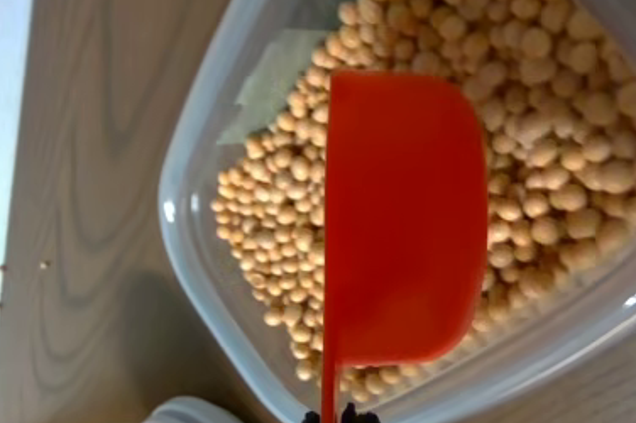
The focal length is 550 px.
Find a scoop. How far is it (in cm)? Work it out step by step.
Position in the image: (405, 171)
Edge pixels: (325, 271), (482, 274)
Span in the image = sqrt((482 - 325)**2 + (274 - 271)**2) = 157 px
Actual span ~ 2.8 cm
Depth = focal length * actual span / span in the image = 550 * 2.8 / 157 = 9.8 cm
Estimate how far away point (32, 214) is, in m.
0.454
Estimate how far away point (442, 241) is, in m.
0.093
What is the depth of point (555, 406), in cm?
20.0
